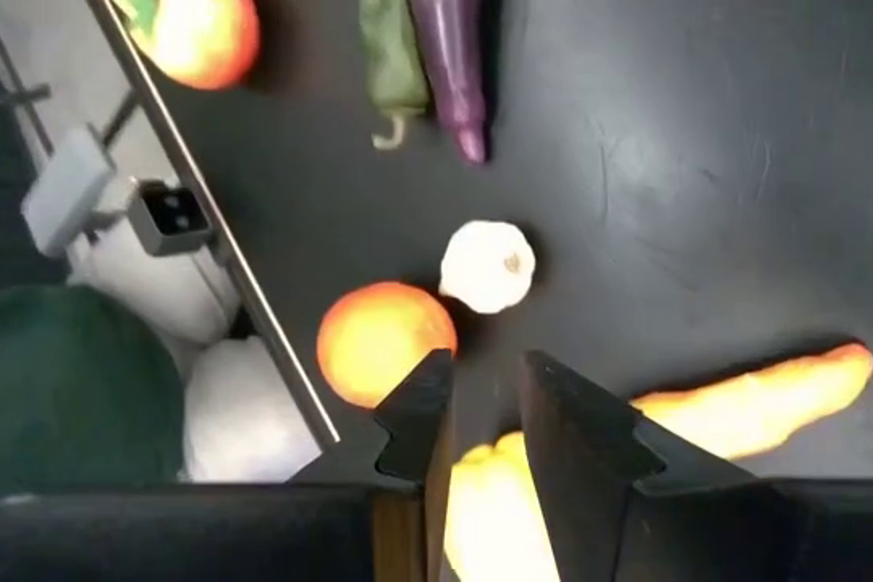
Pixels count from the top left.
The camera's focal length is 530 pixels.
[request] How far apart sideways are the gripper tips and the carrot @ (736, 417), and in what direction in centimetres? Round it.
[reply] Best guess: 11 cm to the right.
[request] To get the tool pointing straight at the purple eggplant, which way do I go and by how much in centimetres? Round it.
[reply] You'd go 1 cm to the left and 6 cm up.
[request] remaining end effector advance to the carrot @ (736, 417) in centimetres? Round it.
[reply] That'd be 9 cm.
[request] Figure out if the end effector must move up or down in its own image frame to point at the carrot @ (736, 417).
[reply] That's a move down.
